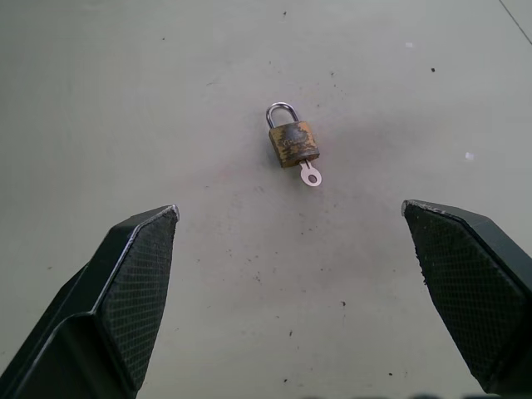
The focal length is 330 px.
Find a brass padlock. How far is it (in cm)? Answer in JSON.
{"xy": [292, 143], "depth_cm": 19.4}
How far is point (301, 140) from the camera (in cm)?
19.5
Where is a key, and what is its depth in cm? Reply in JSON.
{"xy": [309, 174], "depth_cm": 19.4}
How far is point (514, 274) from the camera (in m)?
0.060
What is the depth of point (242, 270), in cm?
17.1
